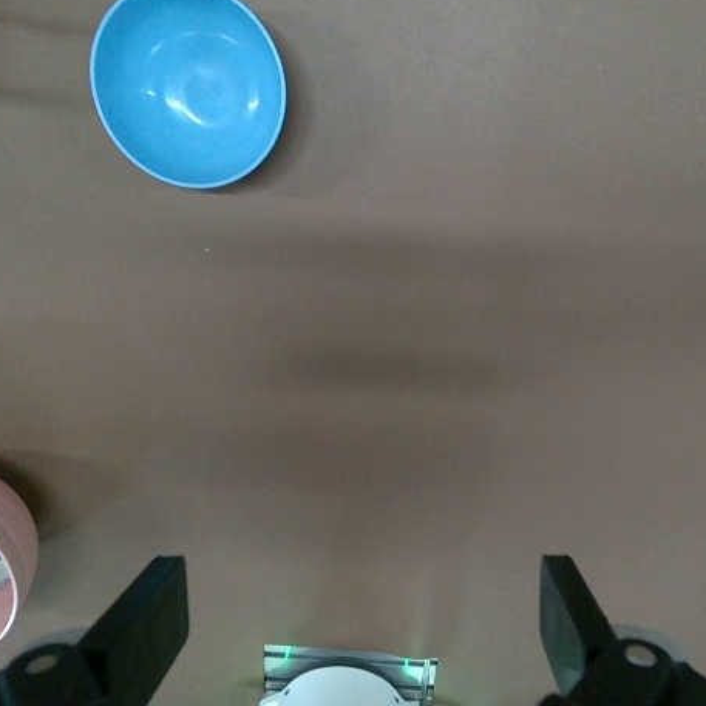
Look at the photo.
Input: Say the move that gets the fingers lined up with the blue bowl at (187, 76). (in millimetres)
Output: Left 151 millimeters; up 235 millimeters.
Input: Along the gripper's forward direction, how far do the fingertips have left to the blue bowl at (187, 76)? (in millimetres)
Output: 300 millimeters.
